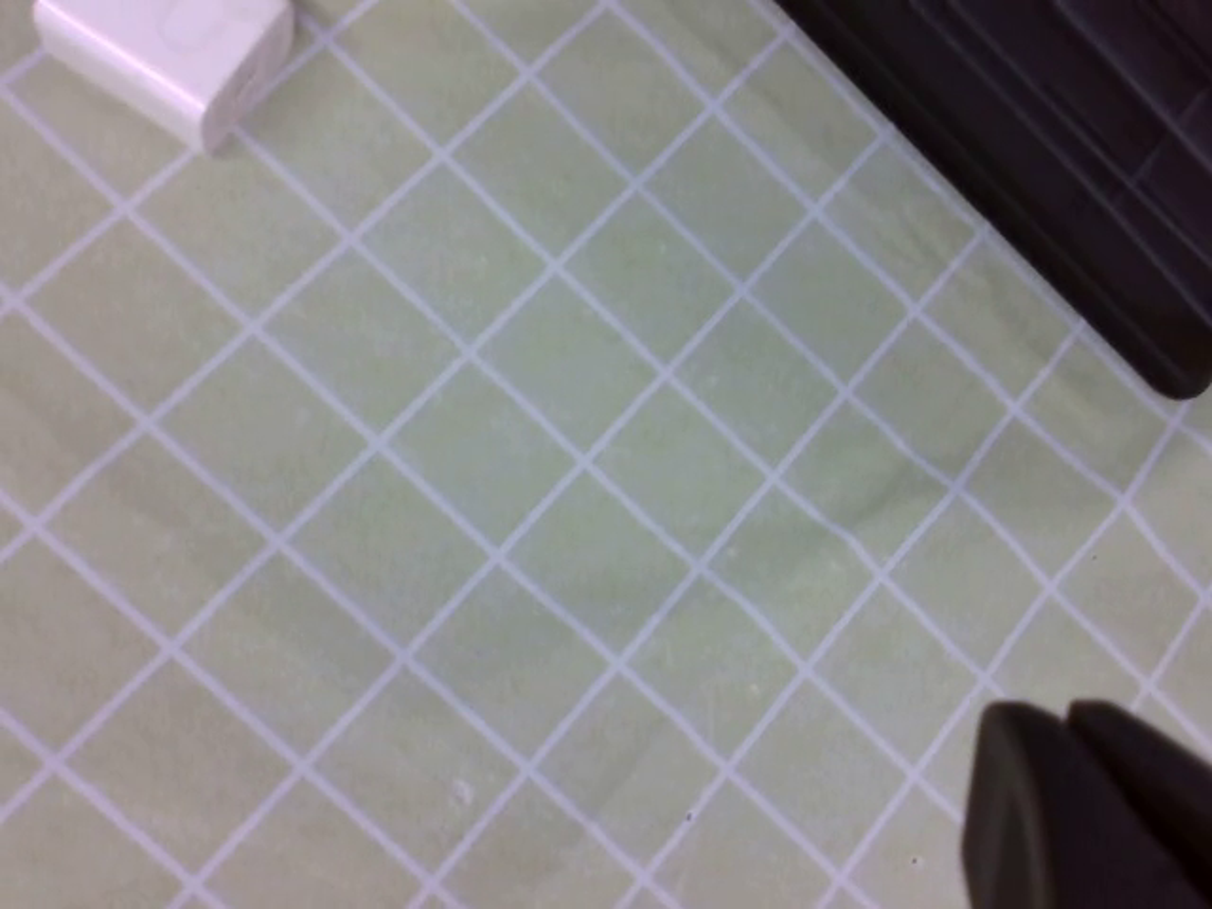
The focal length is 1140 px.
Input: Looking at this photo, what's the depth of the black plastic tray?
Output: 0.400 m
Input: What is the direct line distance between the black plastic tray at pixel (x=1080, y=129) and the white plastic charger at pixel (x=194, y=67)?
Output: 0.289 m
